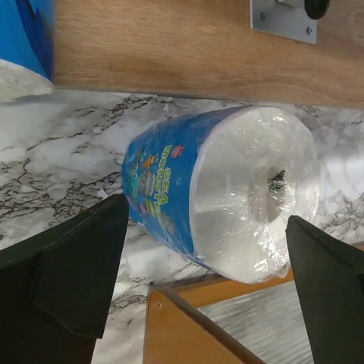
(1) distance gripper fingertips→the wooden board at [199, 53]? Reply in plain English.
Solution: Straight-line range from the fingertips to the wooden board at [199, 53]: 15.8 cm.
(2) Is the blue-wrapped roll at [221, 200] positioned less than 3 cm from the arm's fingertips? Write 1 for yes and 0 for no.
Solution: 1
